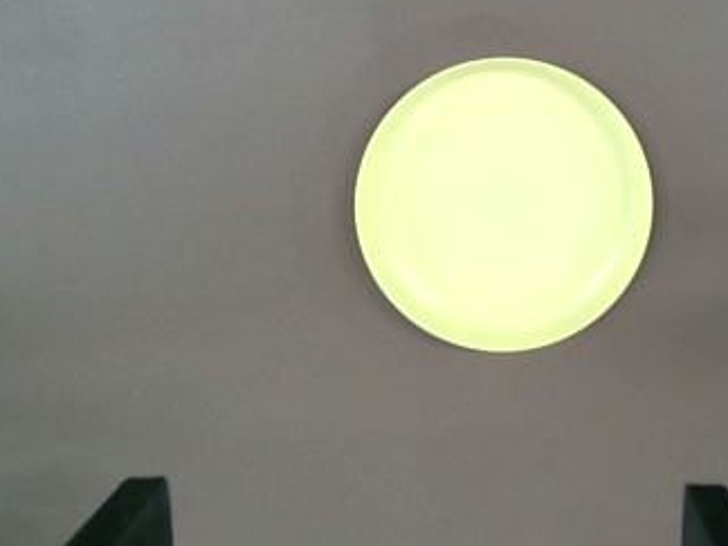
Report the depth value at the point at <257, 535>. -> 61.6 cm
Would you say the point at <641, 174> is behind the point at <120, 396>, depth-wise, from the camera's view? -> no
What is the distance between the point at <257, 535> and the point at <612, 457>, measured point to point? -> 24.3 cm
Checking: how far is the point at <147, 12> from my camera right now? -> 54.7 cm
